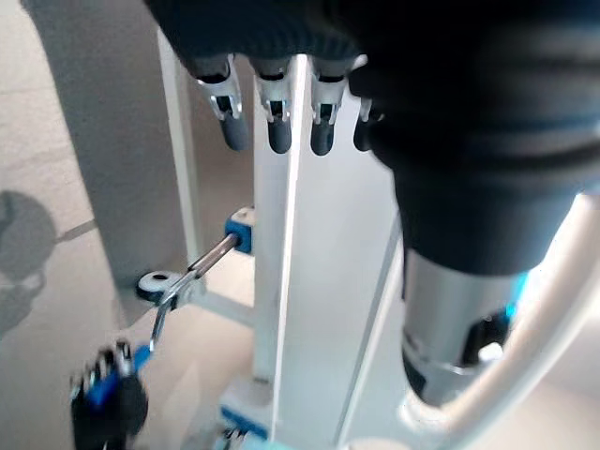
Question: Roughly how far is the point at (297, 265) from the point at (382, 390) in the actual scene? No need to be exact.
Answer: about 197 mm

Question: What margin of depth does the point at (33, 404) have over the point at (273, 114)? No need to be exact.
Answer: about 400 mm

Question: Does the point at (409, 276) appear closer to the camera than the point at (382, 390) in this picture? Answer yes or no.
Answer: yes

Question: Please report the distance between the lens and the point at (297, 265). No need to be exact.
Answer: about 360 mm

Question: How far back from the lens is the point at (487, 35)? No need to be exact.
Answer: about 37 mm

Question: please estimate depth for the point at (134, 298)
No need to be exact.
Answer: about 719 mm

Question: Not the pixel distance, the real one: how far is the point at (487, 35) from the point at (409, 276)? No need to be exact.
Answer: about 43 mm

